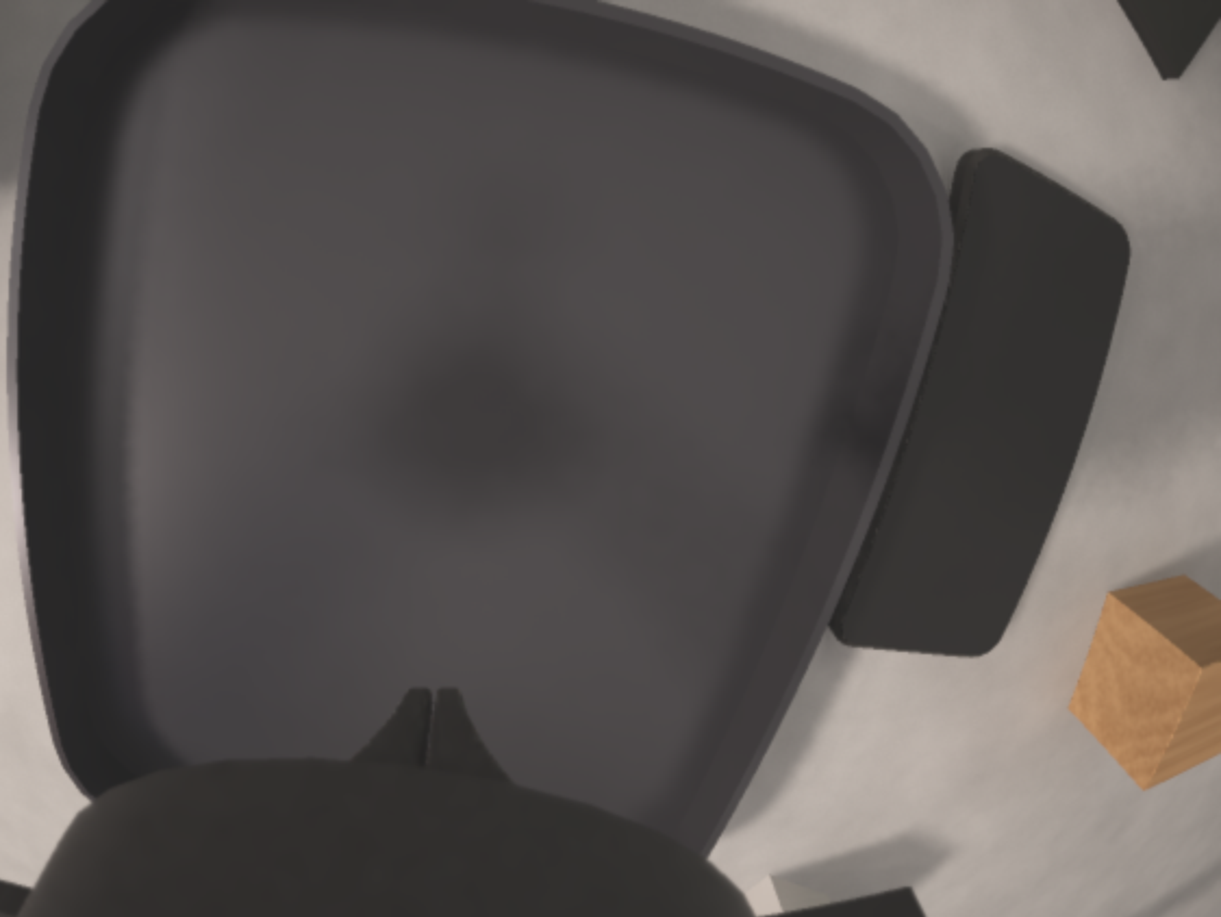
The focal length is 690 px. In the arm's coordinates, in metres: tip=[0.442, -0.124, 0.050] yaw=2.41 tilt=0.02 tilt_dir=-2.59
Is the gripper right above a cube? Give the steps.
Cube: pixel (1154, 679)
Going straight down, the gripper lands at: (456, 545)
Gap right in the picture: about 0.226 m
Gap up in the picture: about -0.048 m
Picture right, in the arm's axes = (cos(yaw), sin(yaw)) = (cos(2.41), sin(2.41)) = (-0.744, 0.668)
Picture up, in the arm's axes = (-sin(yaw), cos(yaw)) = (-0.668, -0.744)
Move = gap right * picture right + gap up * picture up = 0.226 * (-0.744, 0.668) + (-0.048) * (-0.668, -0.744) = (-0.136, 0.187) m
Goal = tip + move = (0.442, -0.124) + (-0.136, 0.187) = (0.306, 0.063) m
Length of the move = sqrt((-0.136)^2 + 0.187^2) = 0.231 m
Lined up (within 0.02 m)? 0.231 >= 0.02, so no
